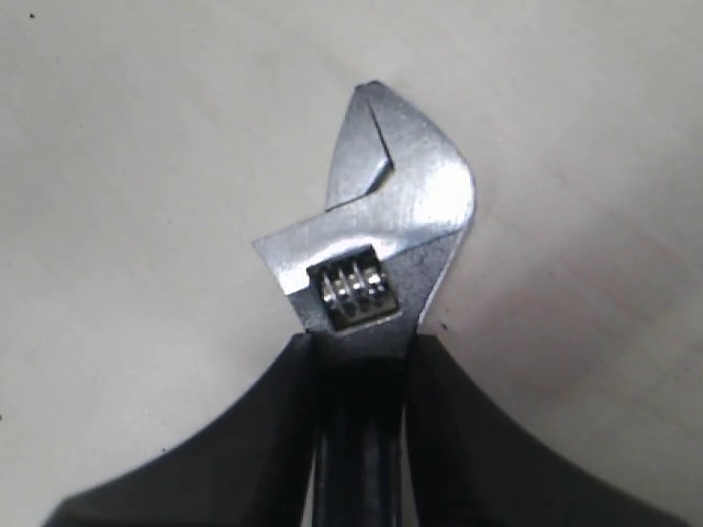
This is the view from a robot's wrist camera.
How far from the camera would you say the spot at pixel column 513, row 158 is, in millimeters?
120

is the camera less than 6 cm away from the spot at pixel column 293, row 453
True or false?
False

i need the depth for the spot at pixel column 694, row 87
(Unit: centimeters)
11.3

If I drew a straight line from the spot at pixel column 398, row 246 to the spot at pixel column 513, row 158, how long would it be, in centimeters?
3.2

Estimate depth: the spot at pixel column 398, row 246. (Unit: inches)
4.7

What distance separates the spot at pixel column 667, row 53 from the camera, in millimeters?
114

